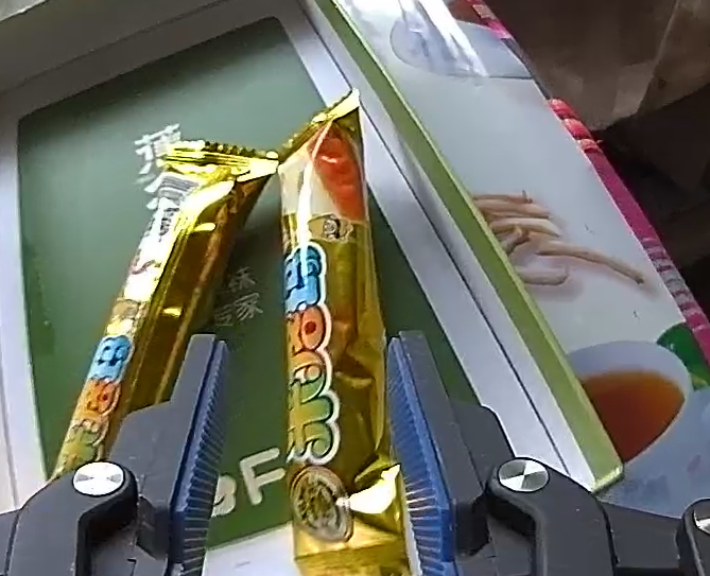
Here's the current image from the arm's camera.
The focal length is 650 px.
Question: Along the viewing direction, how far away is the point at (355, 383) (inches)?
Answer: 5.7

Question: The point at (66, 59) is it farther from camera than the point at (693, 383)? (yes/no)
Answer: Yes

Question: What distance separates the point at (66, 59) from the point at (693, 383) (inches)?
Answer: 10.4

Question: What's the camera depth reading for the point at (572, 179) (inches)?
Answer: 7.7

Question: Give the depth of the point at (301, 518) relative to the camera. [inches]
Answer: 5.5

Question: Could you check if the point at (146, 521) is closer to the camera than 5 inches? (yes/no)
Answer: Yes

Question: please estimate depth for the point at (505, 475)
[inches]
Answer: 3.3

